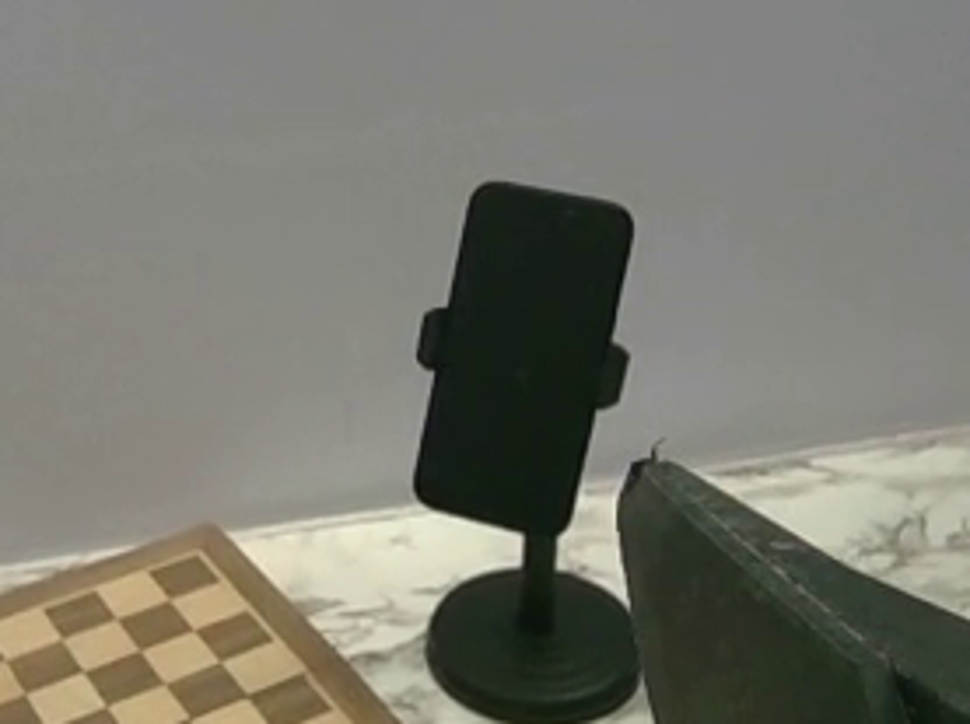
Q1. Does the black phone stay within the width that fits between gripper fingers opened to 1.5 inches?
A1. no

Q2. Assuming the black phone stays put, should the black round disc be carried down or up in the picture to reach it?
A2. up

